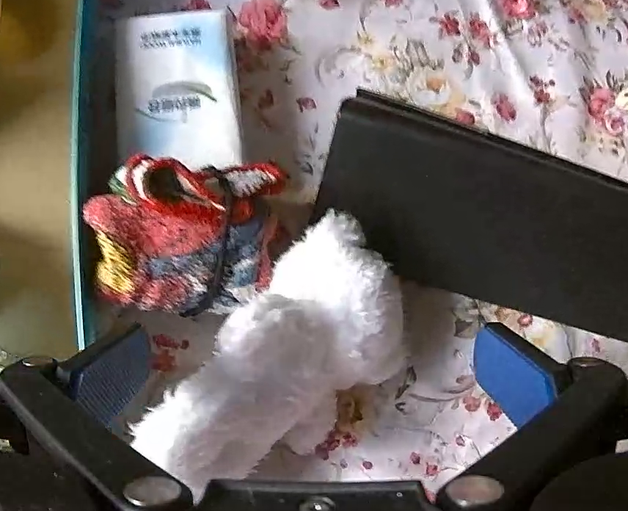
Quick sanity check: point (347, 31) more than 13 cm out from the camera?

yes

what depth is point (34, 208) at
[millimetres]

~194 mm

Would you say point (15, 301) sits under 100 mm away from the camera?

no

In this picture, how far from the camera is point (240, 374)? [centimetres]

~15.4 cm

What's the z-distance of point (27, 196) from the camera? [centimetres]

~19.4 cm

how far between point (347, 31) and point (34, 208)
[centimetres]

~16.1 cm

